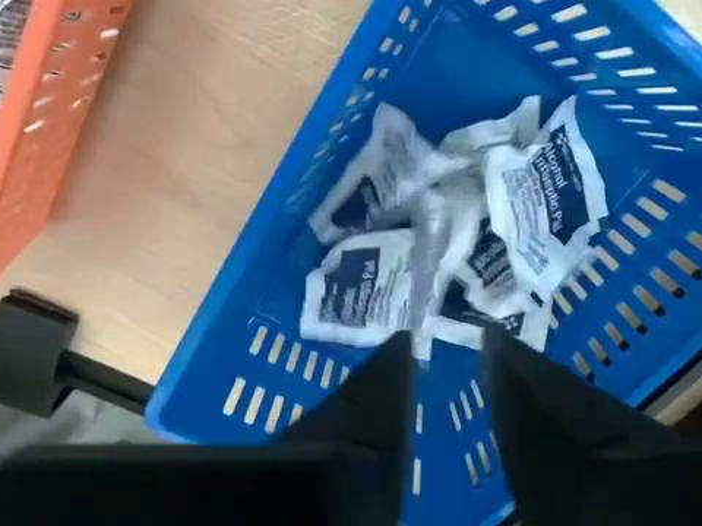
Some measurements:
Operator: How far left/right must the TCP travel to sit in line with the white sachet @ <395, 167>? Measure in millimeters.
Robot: left by 12
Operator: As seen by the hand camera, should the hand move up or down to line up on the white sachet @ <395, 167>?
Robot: up
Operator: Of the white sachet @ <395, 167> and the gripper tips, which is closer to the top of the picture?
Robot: the white sachet @ <395, 167>
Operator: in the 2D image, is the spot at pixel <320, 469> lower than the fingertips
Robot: yes
